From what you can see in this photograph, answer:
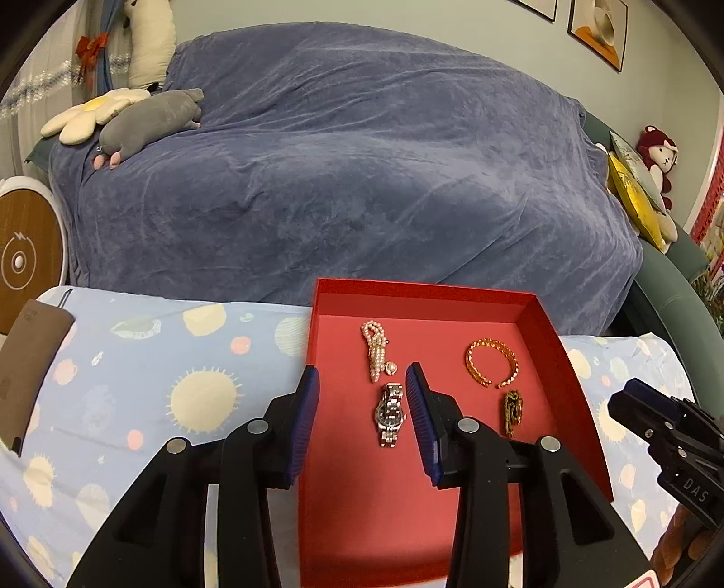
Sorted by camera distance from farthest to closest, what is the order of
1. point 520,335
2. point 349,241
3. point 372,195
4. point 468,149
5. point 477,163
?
point 468,149, point 477,163, point 349,241, point 372,195, point 520,335

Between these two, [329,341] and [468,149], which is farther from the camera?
[468,149]

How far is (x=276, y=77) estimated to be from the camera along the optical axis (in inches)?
29.87

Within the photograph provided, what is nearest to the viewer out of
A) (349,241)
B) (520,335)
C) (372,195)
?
(520,335)

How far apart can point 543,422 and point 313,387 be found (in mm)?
239

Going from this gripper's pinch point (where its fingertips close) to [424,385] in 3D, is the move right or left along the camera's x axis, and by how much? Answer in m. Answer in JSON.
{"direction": "right", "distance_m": 0.023}

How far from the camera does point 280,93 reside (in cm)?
75.8

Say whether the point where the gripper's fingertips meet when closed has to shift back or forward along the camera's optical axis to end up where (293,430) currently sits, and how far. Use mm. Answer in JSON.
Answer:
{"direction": "back", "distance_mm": 51}

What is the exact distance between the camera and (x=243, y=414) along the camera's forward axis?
197 millimetres

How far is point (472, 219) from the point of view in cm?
63.2

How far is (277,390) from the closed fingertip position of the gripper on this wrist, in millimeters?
119

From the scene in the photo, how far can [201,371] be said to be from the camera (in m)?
0.214

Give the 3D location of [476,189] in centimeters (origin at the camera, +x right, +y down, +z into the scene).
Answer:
(28.7, -29.1, 63.0)

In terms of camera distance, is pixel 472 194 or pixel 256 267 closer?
pixel 472 194

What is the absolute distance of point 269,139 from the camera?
69.0cm

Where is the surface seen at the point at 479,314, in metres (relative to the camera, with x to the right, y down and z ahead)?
(0.126, 0.011, 0.288)

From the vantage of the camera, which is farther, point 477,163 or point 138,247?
point 477,163

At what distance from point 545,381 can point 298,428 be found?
0.268m

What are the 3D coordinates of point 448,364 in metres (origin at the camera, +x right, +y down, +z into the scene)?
(0.081, 0.058, 0.256)

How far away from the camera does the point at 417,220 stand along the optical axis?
631 millimetres

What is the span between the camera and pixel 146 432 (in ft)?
0.530

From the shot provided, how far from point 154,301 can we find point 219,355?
12.0cm

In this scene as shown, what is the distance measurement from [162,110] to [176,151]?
0.267 meters

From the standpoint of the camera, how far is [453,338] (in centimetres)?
27.9

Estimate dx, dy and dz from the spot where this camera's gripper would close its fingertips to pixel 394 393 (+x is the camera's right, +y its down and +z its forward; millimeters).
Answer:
(24, 35, 81)

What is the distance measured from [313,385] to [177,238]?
2.400 feet

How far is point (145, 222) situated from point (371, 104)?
31.48 inches
